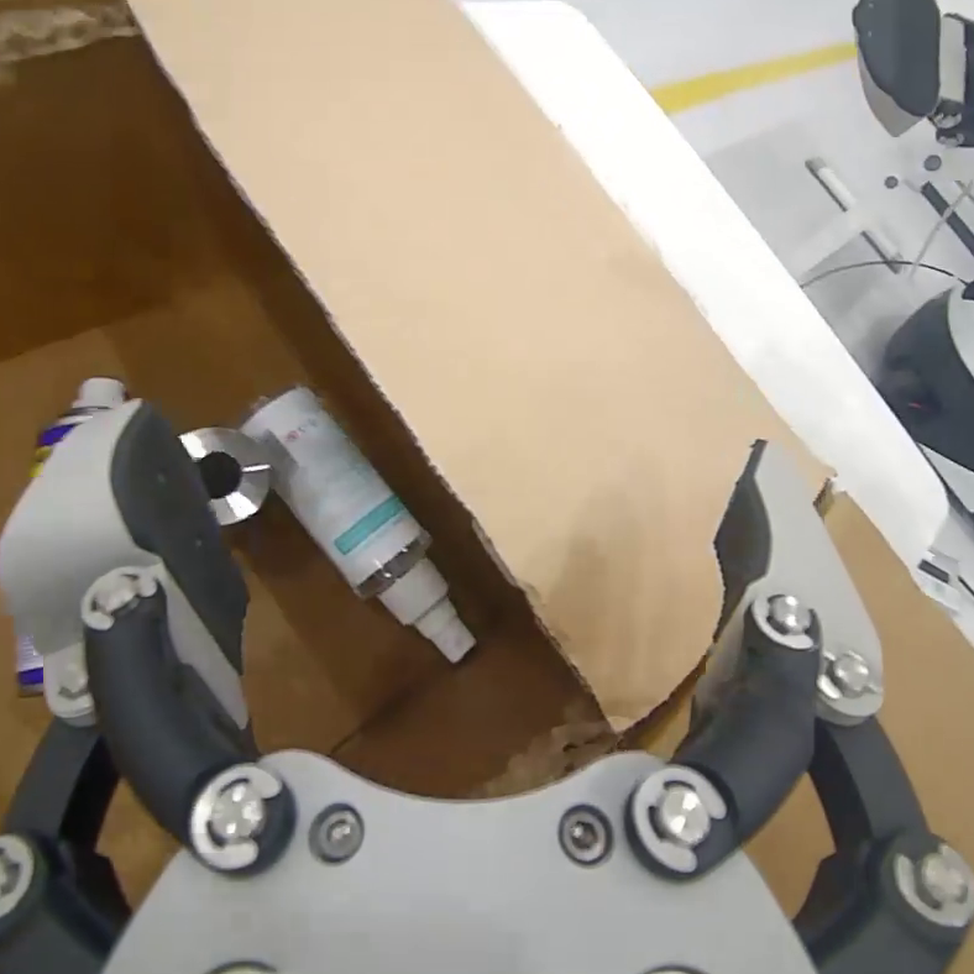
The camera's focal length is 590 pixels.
1. For my lab report, what is the width of the white bottle at pixel (325, 478)?
0.037m
2. Is the white bottle at pixel (325, 478) or the cardboard box the nearer one?
the cardboard box
3. What's the overall length of the white bottle at pixel (325, 478)?
0.141m
